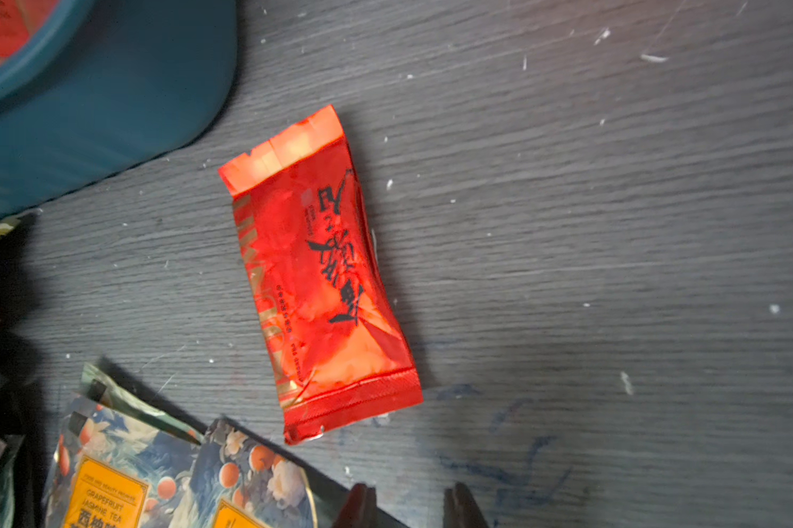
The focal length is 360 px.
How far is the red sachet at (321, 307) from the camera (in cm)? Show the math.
Physical span ≈ 10.2 cm
Opposite edges: (270, 140), (356, 421)
Span in pixels = √((356 − 270)² + (421 − 140)²) = 294 px
Depth = focal length × physical span / span in pixels = 360 × 10.2 / 294 = 12.5 cm
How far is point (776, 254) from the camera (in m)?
0.10
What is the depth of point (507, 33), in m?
0.13
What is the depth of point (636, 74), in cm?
11.5
